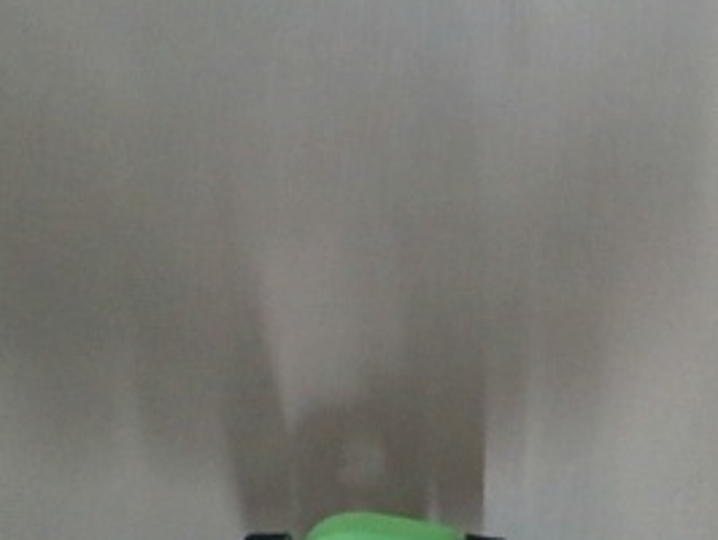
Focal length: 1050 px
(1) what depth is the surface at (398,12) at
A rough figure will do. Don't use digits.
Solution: six inches
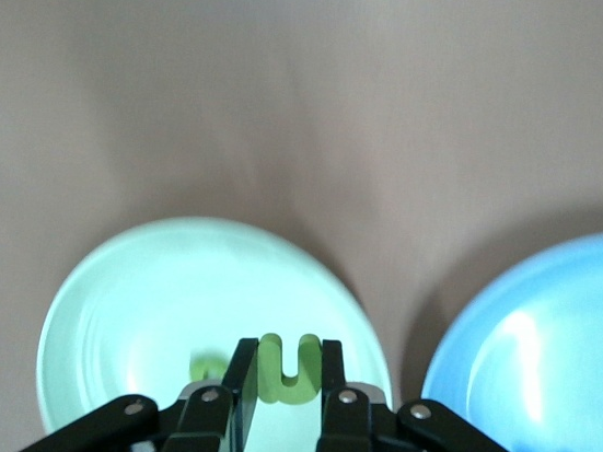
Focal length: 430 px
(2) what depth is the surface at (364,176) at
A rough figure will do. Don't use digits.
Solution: nine inches
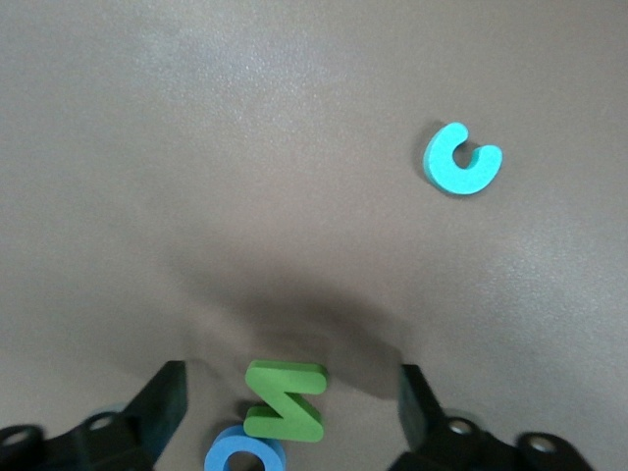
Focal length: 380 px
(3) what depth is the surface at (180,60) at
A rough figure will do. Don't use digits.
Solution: five inches
